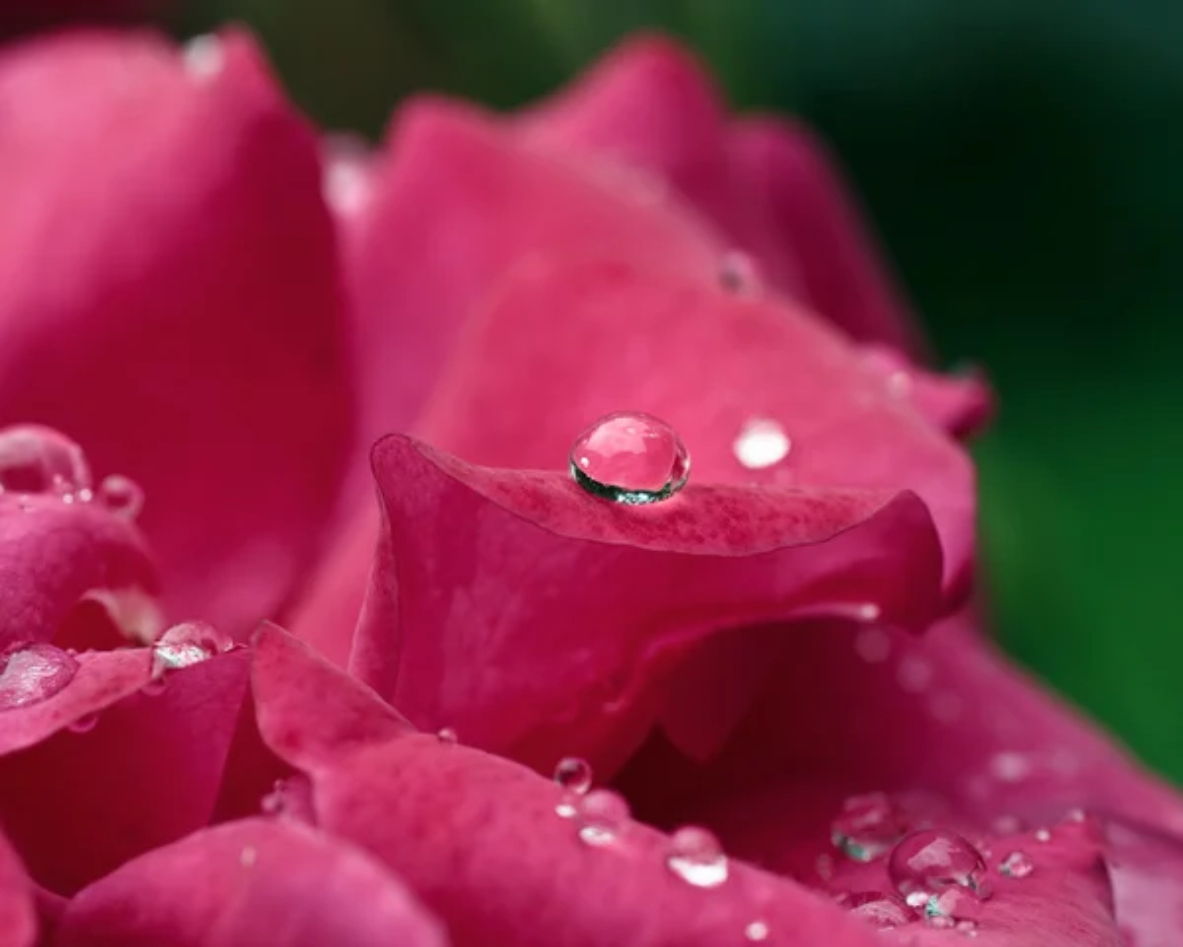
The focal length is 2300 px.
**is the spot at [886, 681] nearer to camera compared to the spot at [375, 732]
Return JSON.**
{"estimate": false}

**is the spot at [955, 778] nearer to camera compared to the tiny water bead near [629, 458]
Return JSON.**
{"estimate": false}

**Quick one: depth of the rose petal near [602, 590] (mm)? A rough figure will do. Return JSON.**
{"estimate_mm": 85}

